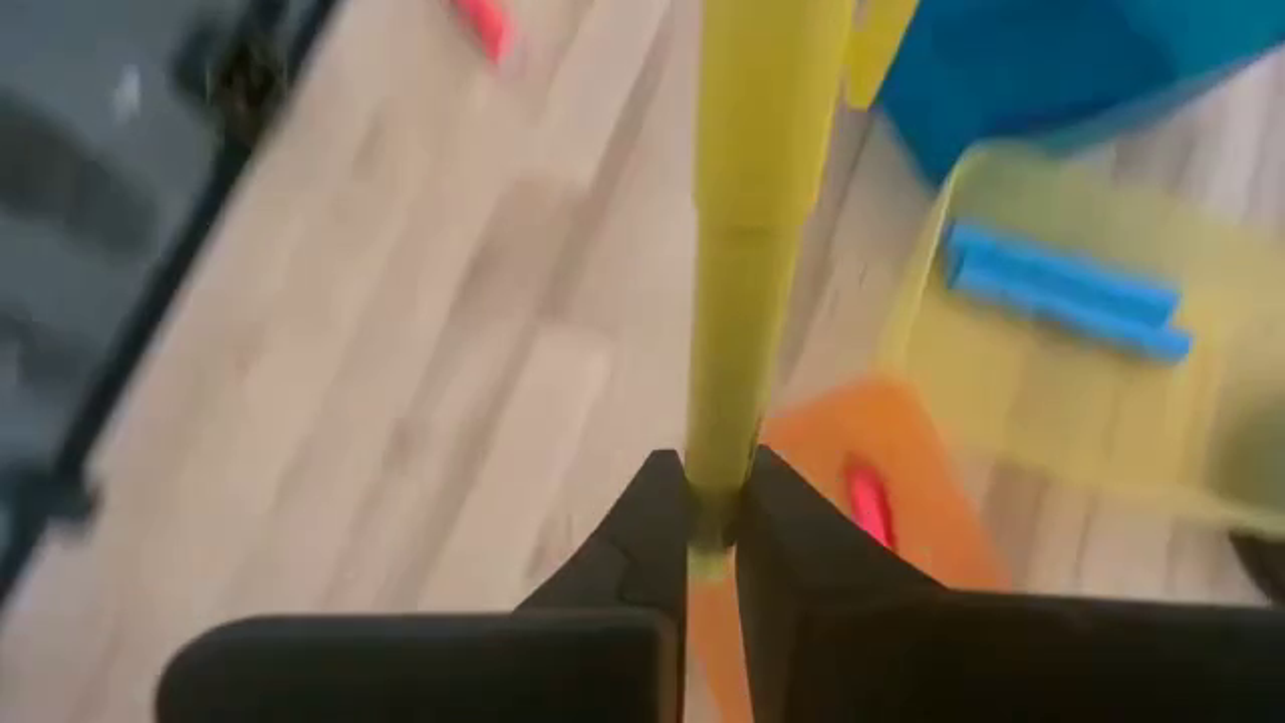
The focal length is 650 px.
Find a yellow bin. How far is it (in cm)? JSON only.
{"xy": [1121, 422], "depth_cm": 33.1}
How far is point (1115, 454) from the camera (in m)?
0.328
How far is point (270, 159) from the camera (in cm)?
38.5
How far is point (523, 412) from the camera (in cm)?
34.6
